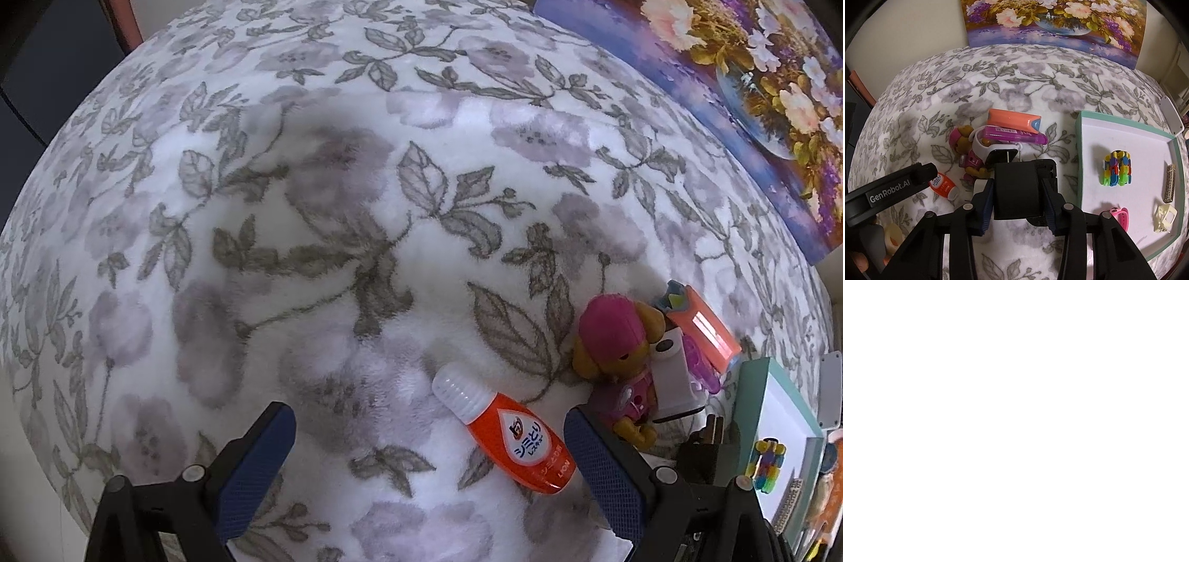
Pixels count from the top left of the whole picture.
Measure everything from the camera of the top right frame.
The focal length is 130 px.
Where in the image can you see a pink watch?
(1121, 216)

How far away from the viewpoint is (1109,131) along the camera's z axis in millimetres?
173

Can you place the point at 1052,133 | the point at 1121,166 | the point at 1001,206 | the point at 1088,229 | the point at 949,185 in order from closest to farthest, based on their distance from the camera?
the point at 1088,229 → the point at 1001,206 → the point at 1121,166 → the point at 949,185 → the point at 1052,133

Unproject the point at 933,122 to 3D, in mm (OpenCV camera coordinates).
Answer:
(-157, -47, 210)

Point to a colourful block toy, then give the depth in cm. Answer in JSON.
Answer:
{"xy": [1117, 169], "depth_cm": 12.1}

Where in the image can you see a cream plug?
(1165,216)

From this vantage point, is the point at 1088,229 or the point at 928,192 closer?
the point at 1088,229

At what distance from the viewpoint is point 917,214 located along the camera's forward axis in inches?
5.69

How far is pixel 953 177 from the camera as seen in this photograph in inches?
6.60

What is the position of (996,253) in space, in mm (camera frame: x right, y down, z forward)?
(-25, 128, 123)

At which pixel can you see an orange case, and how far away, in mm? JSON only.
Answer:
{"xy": [1013, 119], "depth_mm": 158}

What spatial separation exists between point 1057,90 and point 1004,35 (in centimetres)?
28.3

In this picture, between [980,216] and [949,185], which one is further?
[949,185]

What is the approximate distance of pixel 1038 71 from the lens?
0.237 metres

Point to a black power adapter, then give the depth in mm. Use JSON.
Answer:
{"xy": [1017, 191], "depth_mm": 103}

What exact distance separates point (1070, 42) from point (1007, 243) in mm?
485

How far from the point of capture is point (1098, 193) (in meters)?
0.140

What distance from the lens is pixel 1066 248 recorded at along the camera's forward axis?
0.148 ft

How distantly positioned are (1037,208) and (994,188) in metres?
0.039

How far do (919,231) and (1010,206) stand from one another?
70 millimetres

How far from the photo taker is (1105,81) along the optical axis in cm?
22.6

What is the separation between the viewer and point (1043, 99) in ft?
0.680

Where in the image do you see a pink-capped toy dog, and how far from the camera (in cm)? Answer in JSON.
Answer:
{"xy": [965, 146], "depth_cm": 15.4}
